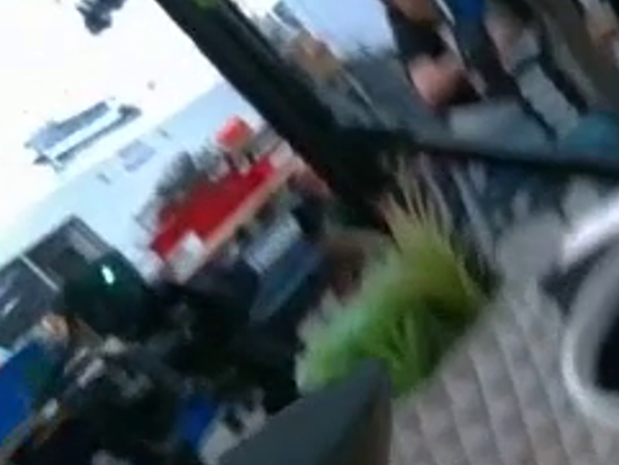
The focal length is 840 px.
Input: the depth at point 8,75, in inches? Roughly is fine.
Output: 171
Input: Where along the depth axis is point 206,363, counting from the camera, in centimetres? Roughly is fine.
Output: 76
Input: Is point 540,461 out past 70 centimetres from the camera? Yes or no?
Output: no
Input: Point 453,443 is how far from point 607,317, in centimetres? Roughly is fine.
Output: 14
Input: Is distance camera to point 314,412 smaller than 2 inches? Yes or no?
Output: no
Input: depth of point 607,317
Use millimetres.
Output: 266
